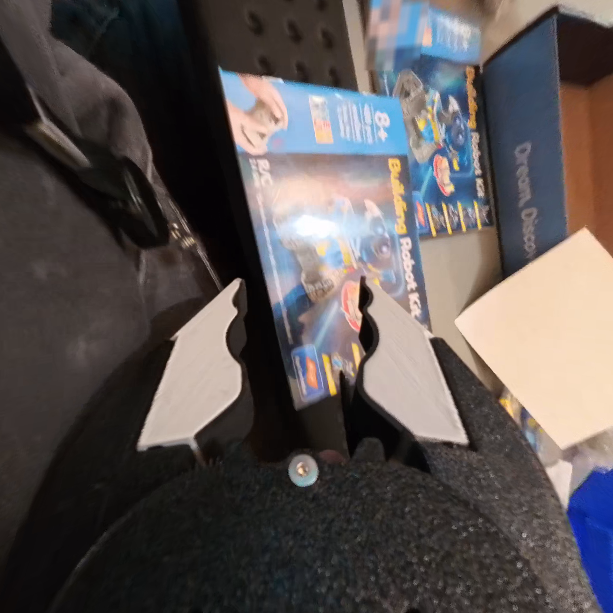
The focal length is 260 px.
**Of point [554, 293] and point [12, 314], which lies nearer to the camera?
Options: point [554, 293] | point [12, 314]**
point [12, 314]

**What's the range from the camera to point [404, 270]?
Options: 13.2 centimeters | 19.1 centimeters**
19.1 centimeters

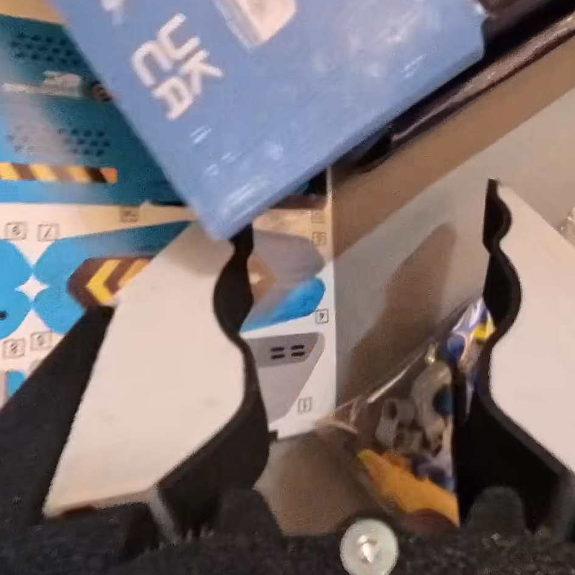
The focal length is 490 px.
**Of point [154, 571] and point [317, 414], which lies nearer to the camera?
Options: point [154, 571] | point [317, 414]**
point [154, 571]

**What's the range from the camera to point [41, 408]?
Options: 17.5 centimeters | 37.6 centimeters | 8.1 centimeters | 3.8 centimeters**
8.1 centimeters

